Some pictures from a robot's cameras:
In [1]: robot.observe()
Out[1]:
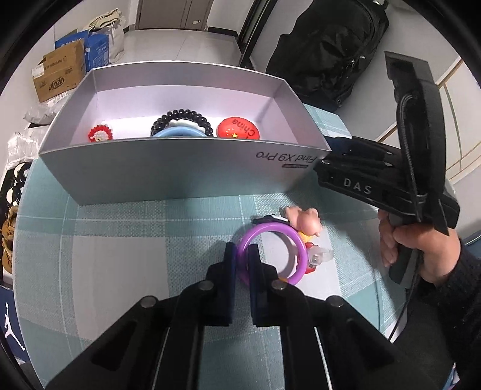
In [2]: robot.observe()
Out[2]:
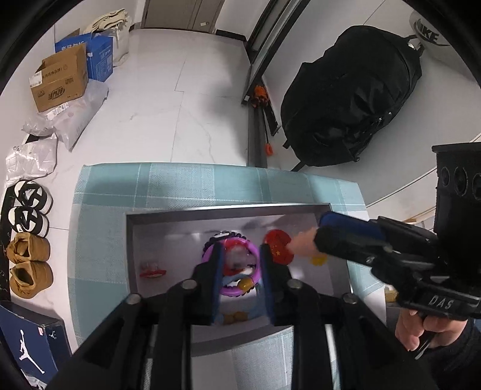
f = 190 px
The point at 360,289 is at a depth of 22.1 centimeters.
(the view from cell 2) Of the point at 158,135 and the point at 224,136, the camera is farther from the point at 224,136.
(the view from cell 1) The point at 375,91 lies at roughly 29.7 centimeters from the camera.
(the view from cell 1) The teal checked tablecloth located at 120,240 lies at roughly 10.6 centimeters from the camera.
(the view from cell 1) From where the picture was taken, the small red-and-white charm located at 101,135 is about 11.4 centimeters away.
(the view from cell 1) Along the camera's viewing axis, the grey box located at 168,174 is 10.3 centimeters out.
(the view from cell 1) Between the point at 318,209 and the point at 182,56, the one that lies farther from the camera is the point at 182,56.
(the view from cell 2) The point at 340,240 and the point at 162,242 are 13.8 centimeters apart.
